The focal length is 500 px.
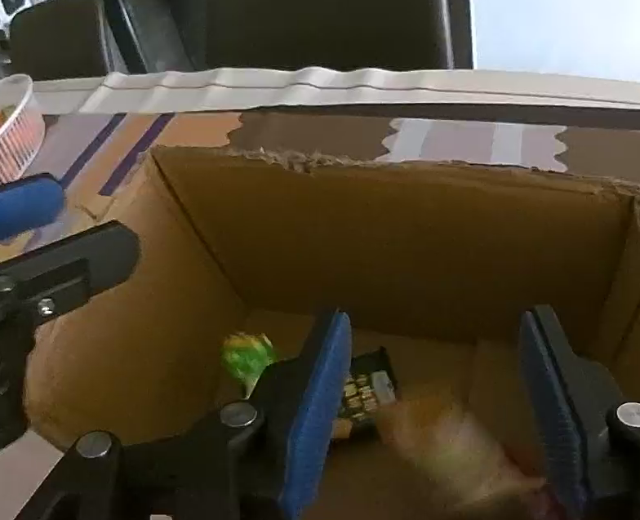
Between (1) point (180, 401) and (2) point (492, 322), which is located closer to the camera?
(2) point (492, 322)

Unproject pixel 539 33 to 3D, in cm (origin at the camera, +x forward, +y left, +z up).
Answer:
(109.4, -54.2, 57.1)

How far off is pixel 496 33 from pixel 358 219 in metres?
1.16

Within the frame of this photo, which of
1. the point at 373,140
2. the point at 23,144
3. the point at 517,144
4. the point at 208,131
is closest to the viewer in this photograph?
the point at 517,144

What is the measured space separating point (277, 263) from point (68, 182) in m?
0.38

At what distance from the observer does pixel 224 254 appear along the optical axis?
0.30 meters

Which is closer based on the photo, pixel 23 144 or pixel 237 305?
pixel 237 305

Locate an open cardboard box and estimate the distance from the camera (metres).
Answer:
(428, 242), 0.217 metres

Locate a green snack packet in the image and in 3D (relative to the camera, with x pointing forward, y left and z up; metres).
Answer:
(363, 393), at (0.273, -0.022, -0.075)

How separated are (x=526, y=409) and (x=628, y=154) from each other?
247 millimetres

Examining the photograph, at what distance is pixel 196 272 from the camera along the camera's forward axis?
29.0 cm

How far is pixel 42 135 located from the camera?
24.32 inches

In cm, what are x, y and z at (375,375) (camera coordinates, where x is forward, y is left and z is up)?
(28.0, -3.0, -6.6)

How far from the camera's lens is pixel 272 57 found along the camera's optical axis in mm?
658

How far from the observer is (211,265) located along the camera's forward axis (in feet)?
1.00

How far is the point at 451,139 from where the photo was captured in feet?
1.38

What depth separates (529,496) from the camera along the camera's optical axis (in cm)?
22.1

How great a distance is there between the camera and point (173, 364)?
27.6 centimetres

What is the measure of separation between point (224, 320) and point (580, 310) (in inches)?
8.40
